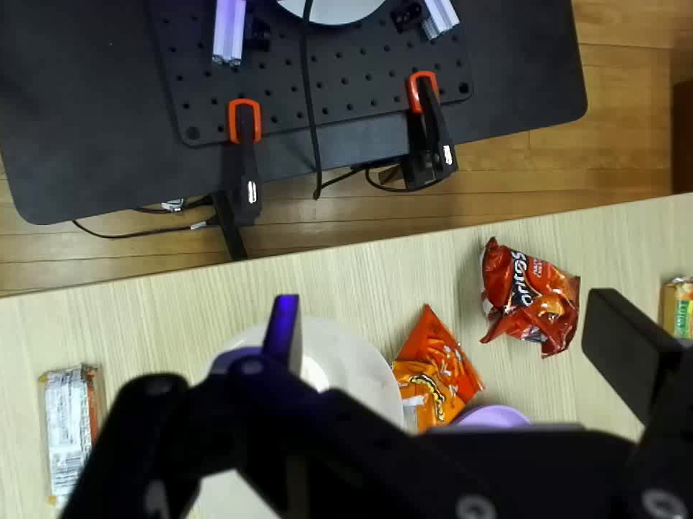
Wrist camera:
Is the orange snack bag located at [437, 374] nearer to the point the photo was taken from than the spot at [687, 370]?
no
